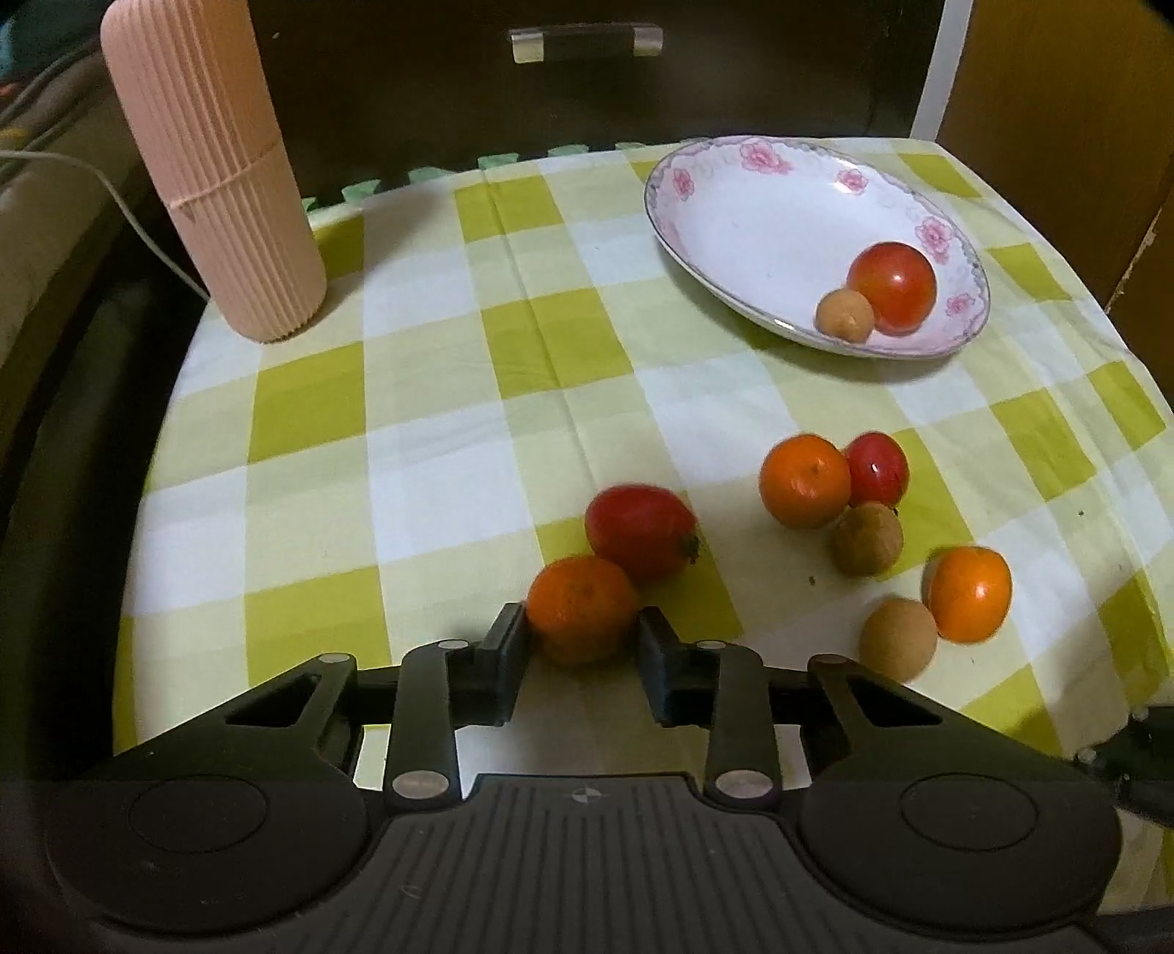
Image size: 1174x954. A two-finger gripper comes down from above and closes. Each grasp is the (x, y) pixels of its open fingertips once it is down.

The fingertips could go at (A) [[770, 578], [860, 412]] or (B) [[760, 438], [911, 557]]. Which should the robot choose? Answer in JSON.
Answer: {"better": "B", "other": "blocked"}

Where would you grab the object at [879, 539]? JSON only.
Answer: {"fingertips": [[743, 508], [913, 499]]}

